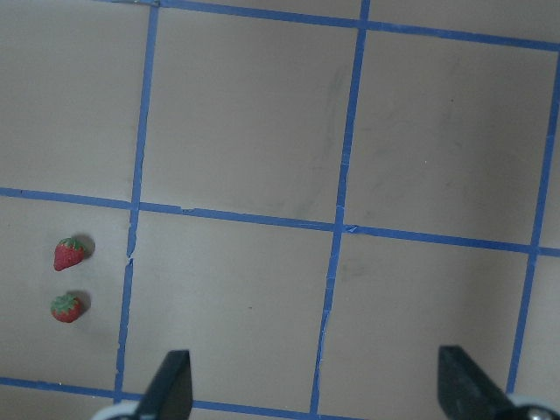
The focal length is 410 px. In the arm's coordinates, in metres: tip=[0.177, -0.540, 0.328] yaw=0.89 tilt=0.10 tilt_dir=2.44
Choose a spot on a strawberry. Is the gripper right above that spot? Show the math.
Strawberry: pixel (68, 251)
Where the gripper would land: (294, 257)
Gap right in the picture ≈ -0.256 m
Gap up in the picture ≈ 0.015 m
Picture right, in the arm's axes = (cos(yaw), sin(yaw)) = (cos(0.89), sin(0.89)) = (0.629, 0.777)
Picture up, in the arm's axes = (-sin(yaw), cos(yaw)) = (-0.777, 0.629)
Move = gap right · picture right + gap up · picture up = -0.256 · (0.629, 0.777) + 0.015 · (-0.777, 0.629) = (-0.173, -0.189) m
New position = tip + move = (0.177, -0.540) + (-0.173, -0.189) = (0.004, -0.729) m
Length of the move = √((-0.173)² + (-0.189)²) = 0.256 m
Lined up (within 0.02 m)? 0.256 ≥ 0.02, so no
